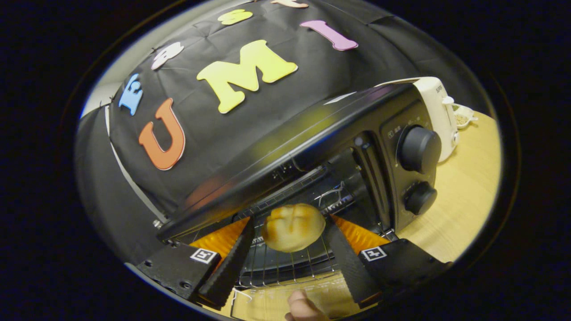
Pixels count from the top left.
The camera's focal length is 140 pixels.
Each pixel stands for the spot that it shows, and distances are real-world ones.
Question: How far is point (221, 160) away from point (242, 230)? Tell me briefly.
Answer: approx 417 mm

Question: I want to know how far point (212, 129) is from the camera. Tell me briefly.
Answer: About 452 mm.

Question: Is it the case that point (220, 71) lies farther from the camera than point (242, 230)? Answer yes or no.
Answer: Yes.

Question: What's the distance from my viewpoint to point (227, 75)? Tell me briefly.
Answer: Approximately 417 mm.

